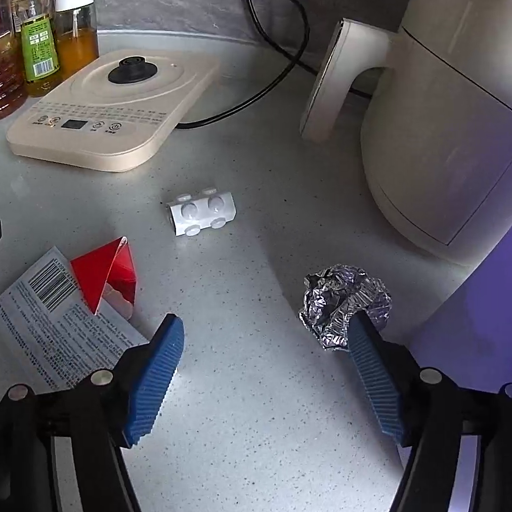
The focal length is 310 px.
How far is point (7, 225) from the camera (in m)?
0.18
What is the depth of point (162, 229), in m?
0.21
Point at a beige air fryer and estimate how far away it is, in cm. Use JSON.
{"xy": [493, 91], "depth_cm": 12.1}
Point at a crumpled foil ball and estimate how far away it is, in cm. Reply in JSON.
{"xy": [341, 298], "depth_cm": 15.6}
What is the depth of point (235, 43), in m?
0.33
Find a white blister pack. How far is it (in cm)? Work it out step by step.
Position in the image: (204, 212)
Edges: (170, 220), (234, 203)
Span in the image = √((234 - 170)² + (220 - 203)²) = 66 px
Real span ≈ 4.3 cm
Distance from the camera = focal length · real span / span in the image = 310 · 4.3 / 66 = 20.2 cm
